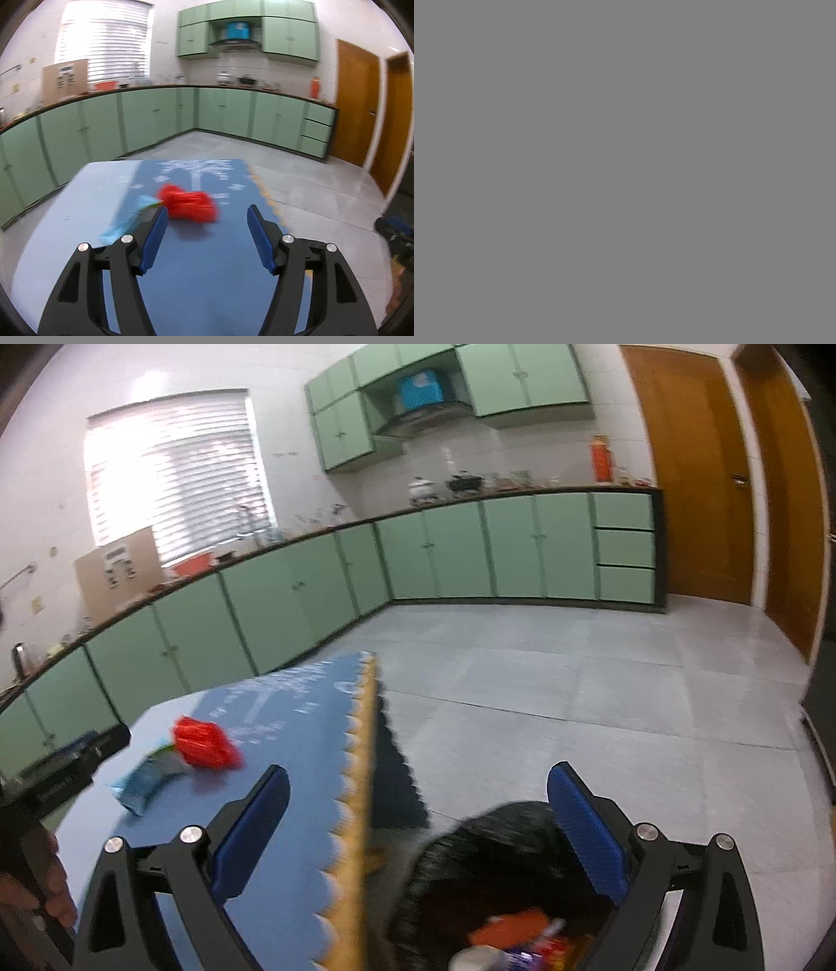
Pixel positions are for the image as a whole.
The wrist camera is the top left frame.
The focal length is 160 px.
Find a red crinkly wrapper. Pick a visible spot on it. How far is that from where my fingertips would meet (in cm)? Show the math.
Where the fingertips would meet: pixel (207, 211), depth ~ 13.1 cm
Red crinkly wrapper: pixel (190, 205), depth ~ 23.5 cm
Ahead = object depth - fingertip depth = 23.5 - 13.1 = 10.4 cm
Right of the fingertips ~ -2.7 cm
Down from the fingertips ~ 1.9 cm
Total distance = sqrt(ahead**2 + right**2 + down**2) = sqrt(10.4**2 + (-2.7)**2 + 1.9**2) = 10.9 cm
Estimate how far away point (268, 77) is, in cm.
213.9
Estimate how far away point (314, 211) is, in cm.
99.3
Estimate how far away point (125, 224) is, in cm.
19.8
